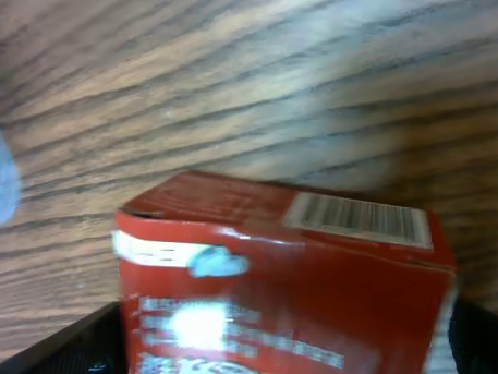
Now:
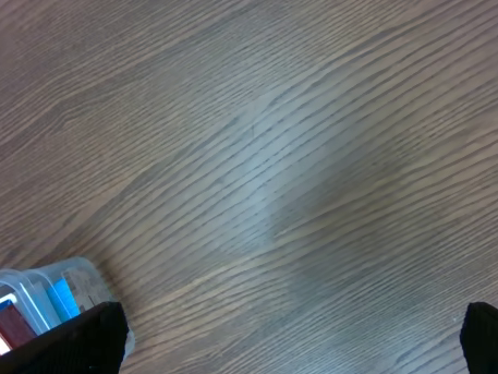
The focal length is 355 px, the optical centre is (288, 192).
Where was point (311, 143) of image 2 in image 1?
out of view
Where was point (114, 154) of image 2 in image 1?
out of view
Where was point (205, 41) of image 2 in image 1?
out of view
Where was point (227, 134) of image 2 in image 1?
out of view
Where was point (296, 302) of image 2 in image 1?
out of view
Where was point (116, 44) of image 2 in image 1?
out of view
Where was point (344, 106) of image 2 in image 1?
out of view
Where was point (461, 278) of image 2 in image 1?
out of view
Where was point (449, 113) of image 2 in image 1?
out of view
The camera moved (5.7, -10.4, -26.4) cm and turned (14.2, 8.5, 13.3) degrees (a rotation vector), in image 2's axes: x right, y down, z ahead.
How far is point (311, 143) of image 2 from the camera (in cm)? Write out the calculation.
Same point in image 1: out of view, so can't triangulate
Estimated depth ≈ 34.3 cm
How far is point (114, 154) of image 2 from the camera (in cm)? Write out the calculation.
Same point in image 1: out of view, so can't triangulate
Estimated depth ≈ 35.3 cm
